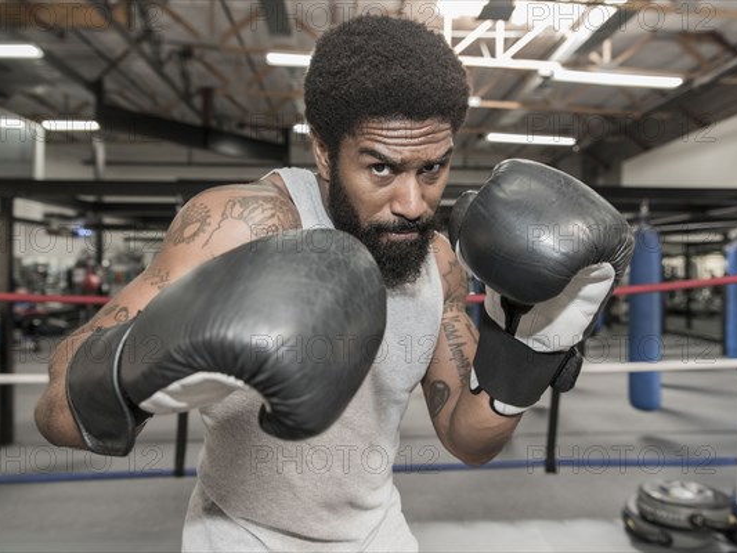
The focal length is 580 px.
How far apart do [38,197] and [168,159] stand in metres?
9.70

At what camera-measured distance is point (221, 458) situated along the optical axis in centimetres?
99

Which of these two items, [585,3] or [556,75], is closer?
[585,3]

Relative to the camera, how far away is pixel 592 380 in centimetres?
573

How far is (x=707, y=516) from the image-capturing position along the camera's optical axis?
82.1 inches

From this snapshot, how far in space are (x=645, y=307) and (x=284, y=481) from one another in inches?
133

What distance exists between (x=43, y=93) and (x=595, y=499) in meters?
9.89

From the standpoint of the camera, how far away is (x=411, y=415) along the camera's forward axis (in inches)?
171

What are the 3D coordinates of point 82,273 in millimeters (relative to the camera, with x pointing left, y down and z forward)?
(3540, -43, 7347)

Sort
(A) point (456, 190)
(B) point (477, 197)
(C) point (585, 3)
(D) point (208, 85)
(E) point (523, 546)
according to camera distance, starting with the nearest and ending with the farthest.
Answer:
(B) point (477, 197)
(E) point (523, 546)
(A) point (456, 190)
(C) point (585, 3)
(D) point (208, 85)

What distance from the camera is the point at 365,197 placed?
3.14 feet

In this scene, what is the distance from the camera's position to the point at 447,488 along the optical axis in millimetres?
2836

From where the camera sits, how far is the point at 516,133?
10410 mm

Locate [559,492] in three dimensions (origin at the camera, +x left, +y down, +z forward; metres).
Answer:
(-0.91, 1.03, 2.77)

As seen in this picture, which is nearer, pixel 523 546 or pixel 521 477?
pixel 523 546

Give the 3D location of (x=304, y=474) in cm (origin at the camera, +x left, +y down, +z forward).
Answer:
(11, 33, 98)

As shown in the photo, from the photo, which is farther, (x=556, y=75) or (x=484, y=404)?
(x=556, y=75)

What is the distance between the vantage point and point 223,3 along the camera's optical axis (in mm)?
6082

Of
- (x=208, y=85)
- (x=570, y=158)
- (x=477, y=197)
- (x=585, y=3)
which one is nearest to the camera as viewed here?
(x=477, y=197)

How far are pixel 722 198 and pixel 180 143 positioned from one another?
20.4ft

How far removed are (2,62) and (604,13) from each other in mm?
6897

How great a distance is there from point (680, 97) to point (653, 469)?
20.3 ft

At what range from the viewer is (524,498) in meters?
2.71
